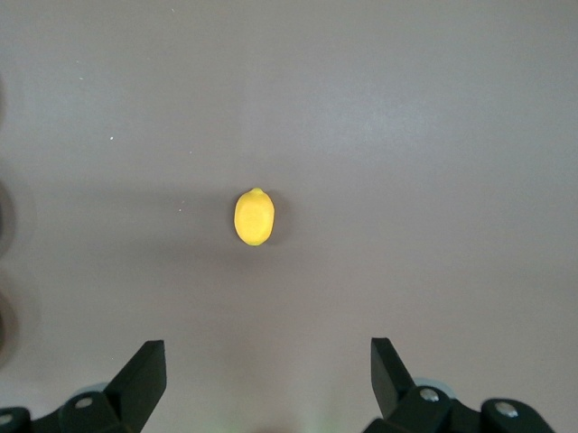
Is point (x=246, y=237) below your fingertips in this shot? no
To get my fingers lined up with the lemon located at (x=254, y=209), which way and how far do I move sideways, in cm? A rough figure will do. 4 left
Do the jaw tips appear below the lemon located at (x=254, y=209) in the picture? yes
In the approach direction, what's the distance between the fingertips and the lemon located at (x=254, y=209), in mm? 374
